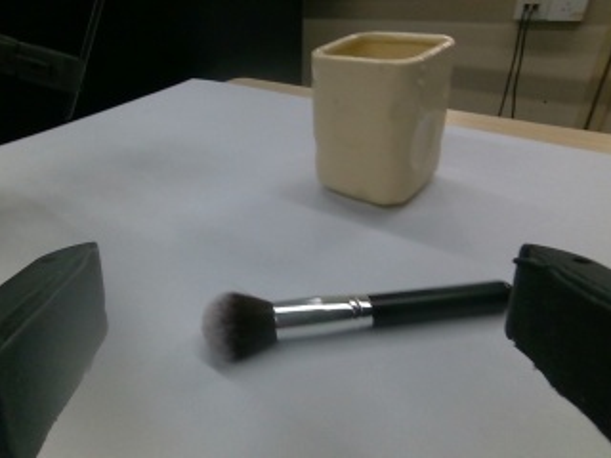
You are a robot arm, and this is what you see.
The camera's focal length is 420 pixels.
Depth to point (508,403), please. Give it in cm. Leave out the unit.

18.9

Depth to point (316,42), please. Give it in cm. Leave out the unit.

171.5

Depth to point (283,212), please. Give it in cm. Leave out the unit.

32.5

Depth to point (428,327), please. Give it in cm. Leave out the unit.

22.6

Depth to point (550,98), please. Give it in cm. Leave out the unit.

136.3

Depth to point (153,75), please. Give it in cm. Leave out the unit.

107.9

